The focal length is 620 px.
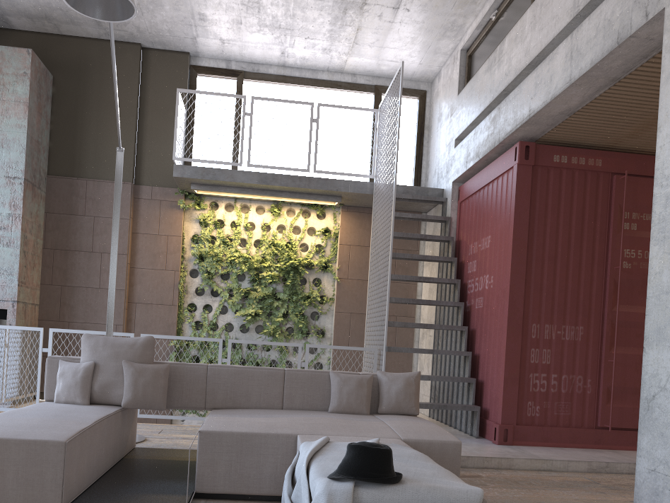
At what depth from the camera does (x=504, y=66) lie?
6963 mm

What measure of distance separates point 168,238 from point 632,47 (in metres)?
6.41

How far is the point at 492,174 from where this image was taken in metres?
7.24

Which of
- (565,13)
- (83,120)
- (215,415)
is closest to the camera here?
(215,415)

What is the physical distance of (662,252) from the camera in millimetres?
3832

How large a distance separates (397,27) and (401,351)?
14.0ft

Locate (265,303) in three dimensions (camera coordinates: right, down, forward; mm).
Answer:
(-1038, 766, 9222)

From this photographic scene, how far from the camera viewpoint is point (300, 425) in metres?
4.05

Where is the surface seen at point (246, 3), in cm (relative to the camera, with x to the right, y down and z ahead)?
(-109, -300, 814)

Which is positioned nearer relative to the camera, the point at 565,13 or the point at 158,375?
the point at 158,375

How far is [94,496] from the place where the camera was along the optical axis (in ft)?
11.2

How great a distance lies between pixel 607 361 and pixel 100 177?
7.02 meters

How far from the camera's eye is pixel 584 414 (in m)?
6.30

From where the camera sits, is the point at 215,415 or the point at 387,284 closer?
the point at 215,415

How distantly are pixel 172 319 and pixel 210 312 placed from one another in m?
0.63

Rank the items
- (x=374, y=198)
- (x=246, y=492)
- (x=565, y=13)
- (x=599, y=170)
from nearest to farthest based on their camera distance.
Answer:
(x=246, y=492)
(x=565, y=13)
(x=599, y=170)
(x=374, y=198)

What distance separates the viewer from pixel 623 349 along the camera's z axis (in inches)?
253

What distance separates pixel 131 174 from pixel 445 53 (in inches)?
185

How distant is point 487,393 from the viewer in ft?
21.9

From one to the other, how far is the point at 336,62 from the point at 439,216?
2912mm

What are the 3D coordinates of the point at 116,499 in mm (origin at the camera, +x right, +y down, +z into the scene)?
(-1256, 1411, 3379)

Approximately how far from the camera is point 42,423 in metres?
3.52

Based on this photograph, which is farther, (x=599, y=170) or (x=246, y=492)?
(x=599, y=170)
